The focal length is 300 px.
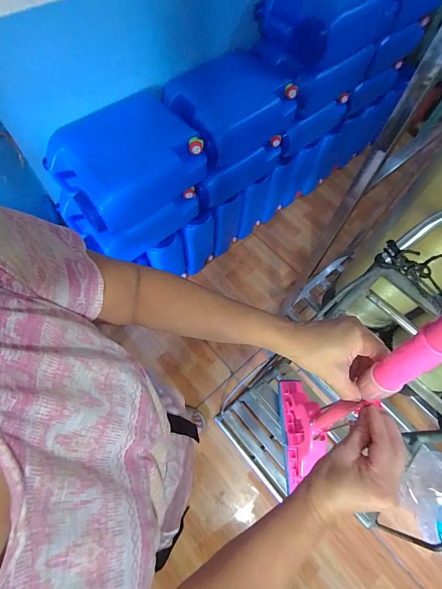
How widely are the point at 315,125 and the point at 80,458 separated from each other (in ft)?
5.10

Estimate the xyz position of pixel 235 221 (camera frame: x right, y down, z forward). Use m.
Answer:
(0.071, -0.360, 1.469)

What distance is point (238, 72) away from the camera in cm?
114.8

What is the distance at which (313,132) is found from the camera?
1.40m

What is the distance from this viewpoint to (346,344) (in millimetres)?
311

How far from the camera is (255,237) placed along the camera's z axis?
171.9 cm

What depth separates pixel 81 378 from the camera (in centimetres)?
24.0

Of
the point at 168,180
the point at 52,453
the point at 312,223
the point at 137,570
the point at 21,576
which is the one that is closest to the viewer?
the point at 21,576

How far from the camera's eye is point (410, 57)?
5.041ft

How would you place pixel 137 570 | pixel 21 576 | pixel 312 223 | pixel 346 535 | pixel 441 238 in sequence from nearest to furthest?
pixel 21 576 → pixel 137 570 → pixel 441 238 → pixel 346 535 → pixel 312 223

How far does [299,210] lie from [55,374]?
6.213ft

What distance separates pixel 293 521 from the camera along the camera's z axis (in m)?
0.30

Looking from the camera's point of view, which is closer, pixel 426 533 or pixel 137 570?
pixel 137 570

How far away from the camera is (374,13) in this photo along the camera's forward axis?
106.2 centimetres

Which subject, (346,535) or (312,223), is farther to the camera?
(312,223)

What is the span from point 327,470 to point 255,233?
1518 millimetres

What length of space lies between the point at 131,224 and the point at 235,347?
766 millimetres

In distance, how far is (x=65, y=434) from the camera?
21.7 centimetres

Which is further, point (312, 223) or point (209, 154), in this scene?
point (312, 223)

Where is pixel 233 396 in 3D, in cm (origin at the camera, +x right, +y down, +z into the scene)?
(5.8, 45.5, 132.3)

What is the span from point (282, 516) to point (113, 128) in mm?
1091

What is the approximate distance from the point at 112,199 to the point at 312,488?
92.8 centimetres

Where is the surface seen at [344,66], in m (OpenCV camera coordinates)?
(0.490, -0.906, 1.175)
